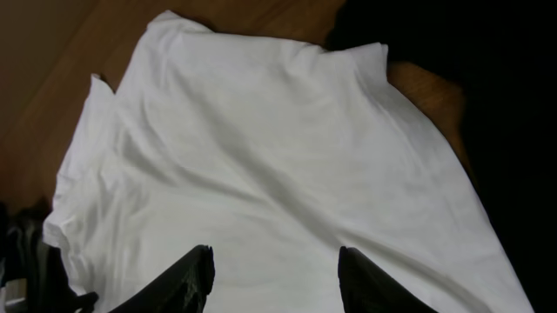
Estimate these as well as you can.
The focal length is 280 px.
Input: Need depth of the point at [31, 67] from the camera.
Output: The point at [31, 67] sits about 0.552 m away.
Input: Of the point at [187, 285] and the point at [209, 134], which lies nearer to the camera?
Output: The point at [187, 285] is in front.
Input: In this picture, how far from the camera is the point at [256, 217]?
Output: It's roughly 0.306 m from the lens.
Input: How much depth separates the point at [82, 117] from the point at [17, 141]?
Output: The point at [17, 141] is 0.151 m farther back.
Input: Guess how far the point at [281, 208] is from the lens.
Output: Around 0.289 m.
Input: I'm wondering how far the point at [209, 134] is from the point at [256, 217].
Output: 0.113 m or so.
